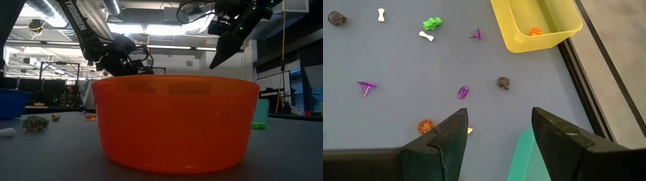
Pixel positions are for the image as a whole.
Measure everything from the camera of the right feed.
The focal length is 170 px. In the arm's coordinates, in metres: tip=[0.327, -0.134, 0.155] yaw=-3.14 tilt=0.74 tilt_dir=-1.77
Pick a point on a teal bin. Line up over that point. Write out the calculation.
Teal bin: at (524, 156)
Going straight down, the gripper lands at: (471, 137)
Error right in the picture ≈ 0.066 m
Error up in the picture ≈ -0.027 m
Picture right, in the arm's axes = (cos(yaw), sin(yaw)) = (cos(-3.14), sin(-3.14)) = (-1.000, -0.002)
Picture up, in the arm's axes = (-sin(yaw), cos(yaw)) = (0.002, -1.000)
Move = error right × picture right + error up × picture up = 0.066 × (-1.000, -0.002) + (-0.027) × (0.002, -1.000) = (-0.066, 0.027) m
Goal = tip + move = (0.327, -0.134) + (-0.066, 0.027) = (0.261, -0.107) m
Length of the move = √((-0.066)² + 0.027²) = 0.071 m
Lined up to begin with (within 0.02 m)? 0.071 ≥ 0.02, so no
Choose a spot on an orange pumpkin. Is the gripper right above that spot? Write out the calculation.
Orange pumpkin: at (425, 126)
Going straight down, the gripper lands at: (471, 137)
Error right in the picture ≈ -0.071 m
Error up in the picture ≈ 0.013 m
Picture right, in the arm's axes = (cos(yaw), sin(yaw)) = (cos(-3.14), sin(-3.14)) = (-1.000, -0.002)
Picture up, in the arm's axes = (-sin(yaw), cos(yaw)) = (0.002, -1.000)
Move = error right × picture right + error up × picture up = -0.071 × (-1.000, -0.002) + 0.013 × (0.002, -1.000) = (0.071, -0.013) m
Goal = tip + move = (0.327, -0.134) + (0.071, -0.013) = (0.398, -0.147) m
Length of the move = √(0.071² + (-0.013)²) = 0.072 m
Lined up (within 0.02 m)? 0.072 ≥ 0.02, so no
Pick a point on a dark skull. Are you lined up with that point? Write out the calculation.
Dark skull: at (503, 82)
Going straight down, the gripper lands at: (471, 137)
Error right in the picture ≈ 0.050 m
Error up in the picture ≈ 0.090 m
Picture right, in the arm's axes = (cos(yaw), sin(yaw)) = (cos(-3.14), sin(-3.14)) = (-1.000, -0.002)
Picture up, in the arm's axes = (-sin(yaw), cos(yaw)) = (0.002, -1.000)
Move = error right × picture right + error up × picture up = 0.050 × (-1.000, -0.002) + 0.090 × (0.002, -1.000) = (-0.050, -0.090) m
Goal = tip + move = (0.327, -0.134) + (-0.050, -0.090) = (0.277, -0.224) m
Length of the move = √((-0.050)² + (-0.090)²) = 0.103 m
Lined up (within 0.02 m)? 0.103 ≥ 0.02, so no
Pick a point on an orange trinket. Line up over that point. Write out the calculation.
Orange trinket: at (535, 31)
Going straight down, the gripper lands at: (471, 137)
Error right in the picture ≈ 0.119 m
Error up in the picture ≈ 0.207 m
Picture right, in the arm's axes = (cos(yaw), sin(yaw)) = (cos(-3.14), sin(-3.14)) = (-1.000, -0.002)
Picture up, in the arm's axes = (-sin(yaw), cos(yaw)) = (0.002, -1.000)
Move = error right × picture right + error up × picture up = 0.119 × (-1.000, -0.002) + 0.207 × (0.002, -1.000) = (-0.119, -0.207) m
Goal = tip + move = (0.327, -0.134) + (-0.119, -0.207) = (0.208, -0.341) m
Length of the move = √((-0.119)² + (-0.207)²) = 0.239 m
Lined up to begin with (within 0.02 m)? 0.239 ≥ 0.02, so no
